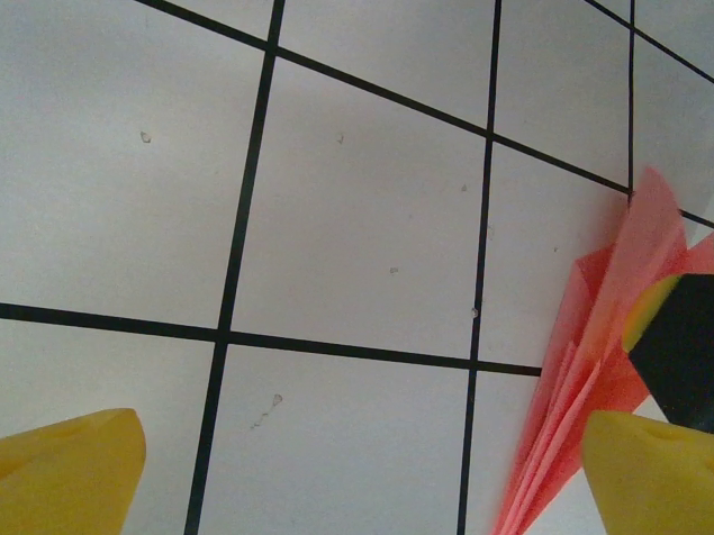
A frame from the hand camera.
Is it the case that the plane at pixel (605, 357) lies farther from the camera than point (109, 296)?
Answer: yes
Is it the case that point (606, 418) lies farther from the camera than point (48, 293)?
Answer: no
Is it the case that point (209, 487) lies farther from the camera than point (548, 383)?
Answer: no
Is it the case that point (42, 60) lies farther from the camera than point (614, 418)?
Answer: yes
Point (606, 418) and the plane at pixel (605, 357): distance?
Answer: about 0.143 m
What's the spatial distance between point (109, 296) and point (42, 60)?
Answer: about 0.069 m
